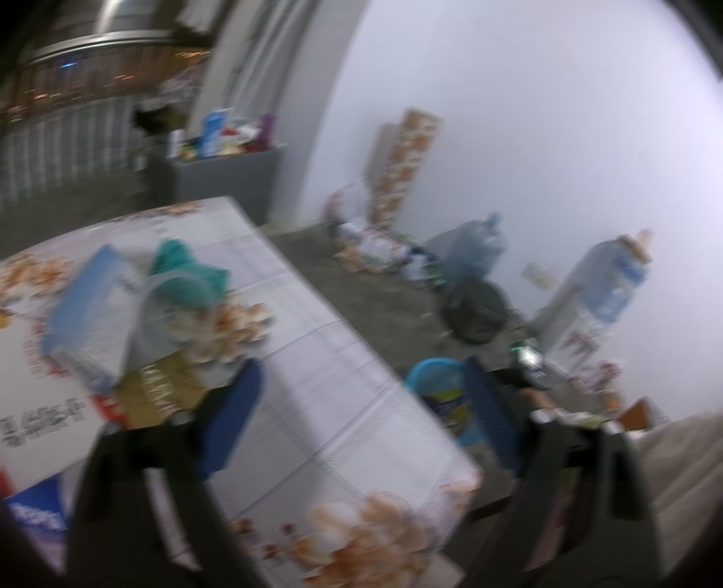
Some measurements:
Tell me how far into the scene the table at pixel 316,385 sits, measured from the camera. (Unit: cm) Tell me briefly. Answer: That's 24.9 cm.
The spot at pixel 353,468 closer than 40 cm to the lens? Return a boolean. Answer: true
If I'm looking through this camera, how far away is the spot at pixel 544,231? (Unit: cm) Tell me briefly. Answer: Around 125.8 cm.
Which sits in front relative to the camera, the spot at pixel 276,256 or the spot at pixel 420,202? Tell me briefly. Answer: Going with the spot at pixel 276,256.
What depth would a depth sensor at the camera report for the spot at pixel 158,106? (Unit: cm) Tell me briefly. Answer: That's 101.0 cm.
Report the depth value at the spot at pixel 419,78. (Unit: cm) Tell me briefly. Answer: I'd estimate 127.9 cm.
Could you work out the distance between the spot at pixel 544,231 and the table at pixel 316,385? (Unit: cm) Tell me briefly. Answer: My estimate is 149.3 cm.
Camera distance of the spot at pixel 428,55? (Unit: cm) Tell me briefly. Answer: Approximately 118.5 cm.
